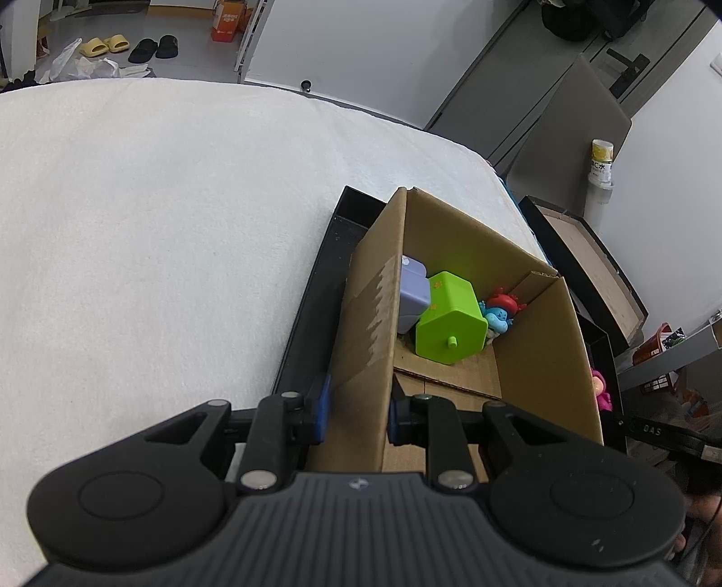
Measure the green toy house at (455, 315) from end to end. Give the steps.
True size ≈ 6.5 cm
Endpoints: (442, 363), (465, 279)
Size in pixels = sqrt((465 - 442)^2 + (363 - 279)^2) = 87 px
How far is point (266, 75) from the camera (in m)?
1.087
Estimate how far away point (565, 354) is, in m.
0.194
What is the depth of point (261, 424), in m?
0.081
